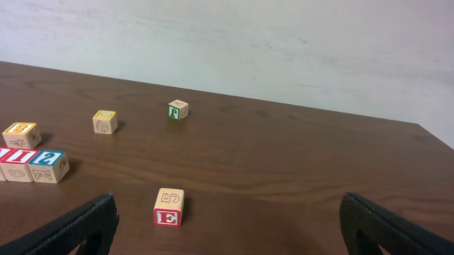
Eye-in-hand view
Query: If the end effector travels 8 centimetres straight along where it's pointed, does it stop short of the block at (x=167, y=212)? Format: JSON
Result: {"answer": true}
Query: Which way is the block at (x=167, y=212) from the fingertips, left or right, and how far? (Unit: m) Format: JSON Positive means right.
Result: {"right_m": -0.064}
